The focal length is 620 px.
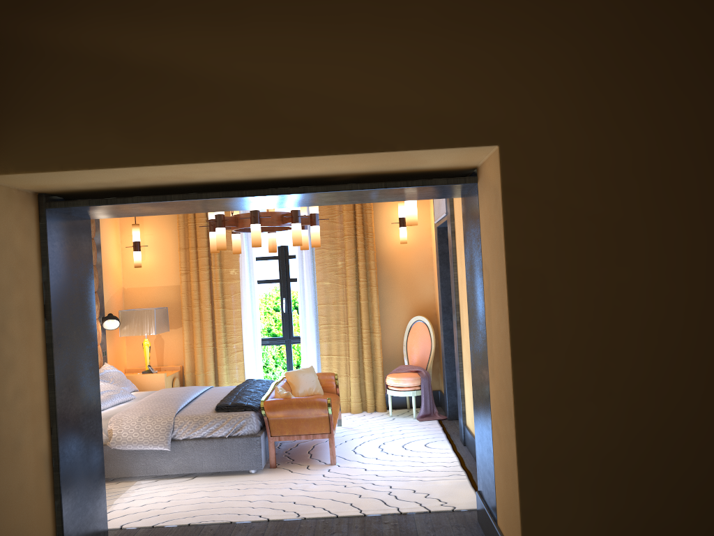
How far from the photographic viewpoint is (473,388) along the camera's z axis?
4012mm

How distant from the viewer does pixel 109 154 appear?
2.94 meters

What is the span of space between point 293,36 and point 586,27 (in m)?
1.38

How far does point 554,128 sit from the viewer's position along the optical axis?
9.56 feet

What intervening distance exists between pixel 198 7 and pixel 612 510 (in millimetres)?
3075

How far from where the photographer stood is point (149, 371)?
717cm

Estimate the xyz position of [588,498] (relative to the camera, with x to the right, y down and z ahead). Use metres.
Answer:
(1.09, 1.02, 2.91)

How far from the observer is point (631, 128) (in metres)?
2.91

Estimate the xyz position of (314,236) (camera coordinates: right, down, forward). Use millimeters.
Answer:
(-395, -413, 5796)

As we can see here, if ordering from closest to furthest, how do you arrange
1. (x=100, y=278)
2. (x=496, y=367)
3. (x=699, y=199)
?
(x=699, y=199), (x=496, y=367), (x=100, y=278)

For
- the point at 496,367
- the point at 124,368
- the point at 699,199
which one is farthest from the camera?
the point at 124,368

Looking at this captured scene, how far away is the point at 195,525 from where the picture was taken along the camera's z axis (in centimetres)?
423

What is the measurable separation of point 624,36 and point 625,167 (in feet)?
2.02

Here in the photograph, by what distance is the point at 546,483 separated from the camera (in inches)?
115

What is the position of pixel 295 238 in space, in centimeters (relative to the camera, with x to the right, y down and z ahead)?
(-55, -38, 546)

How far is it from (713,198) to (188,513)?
3.86 metres

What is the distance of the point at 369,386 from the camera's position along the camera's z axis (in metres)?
7.50

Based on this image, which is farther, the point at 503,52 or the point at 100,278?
the point at 100,278

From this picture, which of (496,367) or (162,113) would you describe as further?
(496,367)

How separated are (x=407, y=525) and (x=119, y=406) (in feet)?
10.8

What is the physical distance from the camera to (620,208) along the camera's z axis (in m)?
2.91

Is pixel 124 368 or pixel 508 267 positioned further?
pixel 124 368

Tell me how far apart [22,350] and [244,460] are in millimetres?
2459
